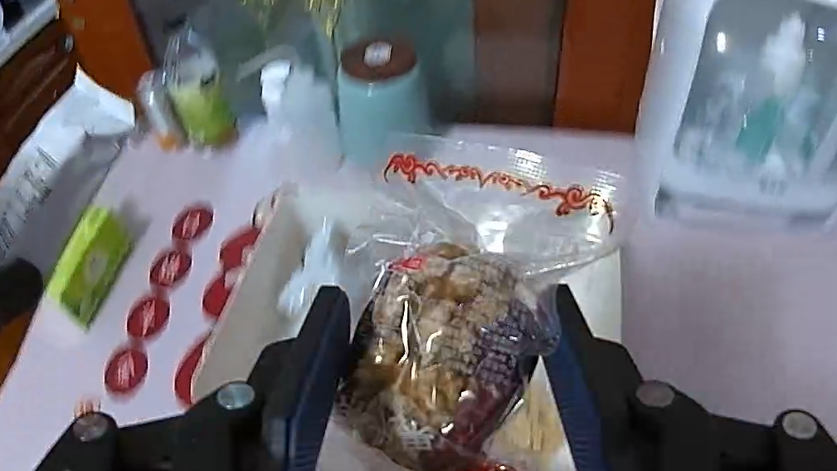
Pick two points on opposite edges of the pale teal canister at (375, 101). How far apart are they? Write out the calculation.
Real size ≈ 10.2 cm
Endpoints: (338, 108), (426, 93)
Size in the image = √((426 − 338)² + (108 − 93)²) = 89 px
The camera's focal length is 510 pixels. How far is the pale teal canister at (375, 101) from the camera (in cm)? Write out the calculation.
Distance = focal length × real size ÷ size in the image = 510 × 10.2 ÷ 89 = 58.4 cm
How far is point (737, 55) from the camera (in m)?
0.393
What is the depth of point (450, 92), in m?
0.699
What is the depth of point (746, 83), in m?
0.408
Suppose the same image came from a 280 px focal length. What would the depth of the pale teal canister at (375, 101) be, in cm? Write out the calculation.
Distance = focal length × real size ÷ size in the image = 280 × 10.2 ÷ 89 = 32.1 cm
